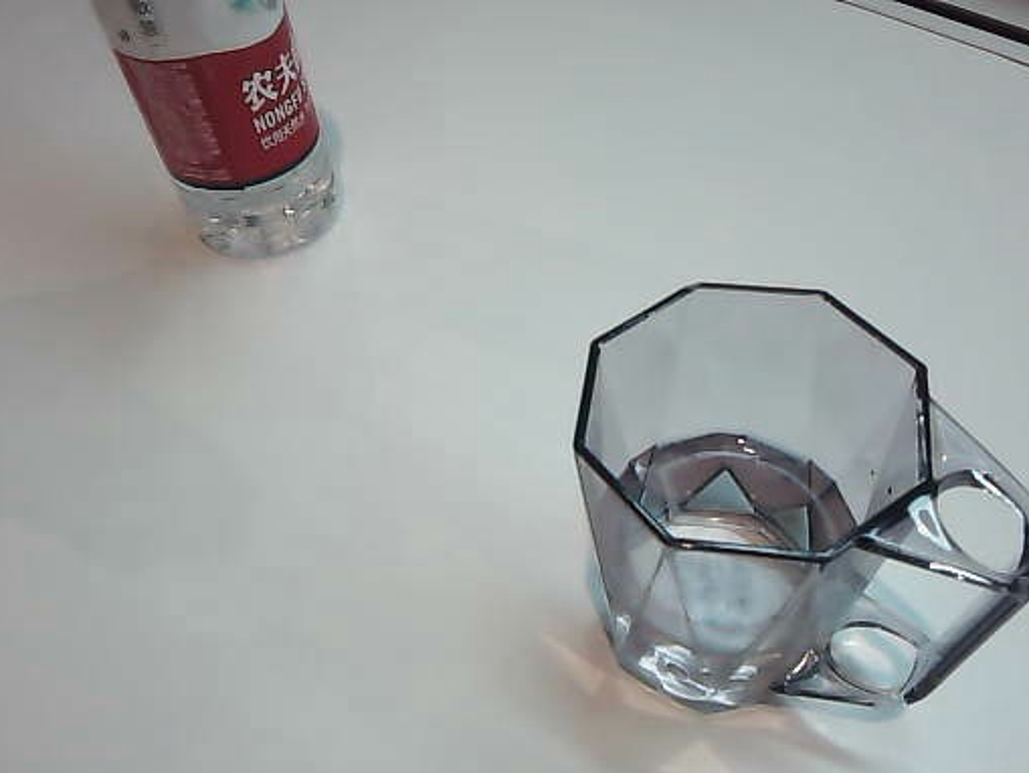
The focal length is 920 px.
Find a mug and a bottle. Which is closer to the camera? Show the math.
Mug: pixel (755, 508), depth ≈ 29.0 cm
Bottle: pixel (229, 112), depth ≈ 33.6 cm
Compare the depths: 29.0 < 33.6
Closer: mug
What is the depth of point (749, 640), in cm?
22.6
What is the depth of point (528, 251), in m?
0.385
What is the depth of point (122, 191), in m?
0.416
